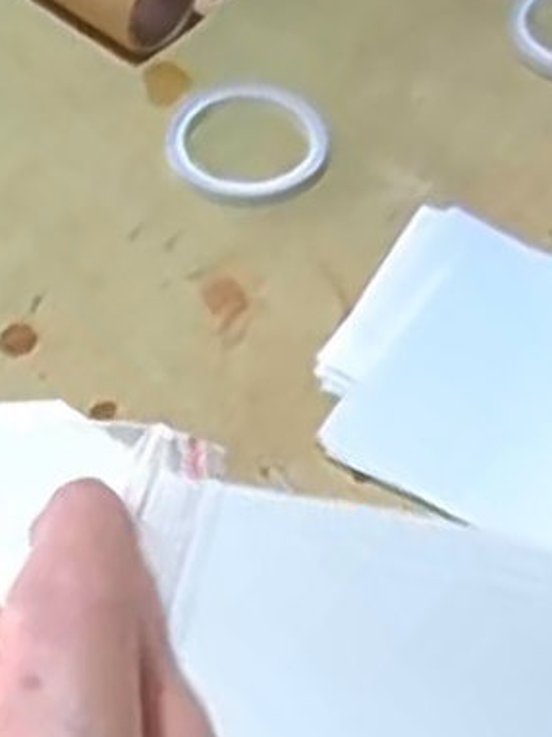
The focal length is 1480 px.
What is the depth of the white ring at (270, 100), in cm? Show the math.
Endpoints: (164, 141), (330, 141)
True size ≈ 5.0 cm
Size in the image = 330 - 164 = 166 px
Distance from the camera = focal length * true size / size in the image = 1480 * 5.0 / 166 = 44.6 cm
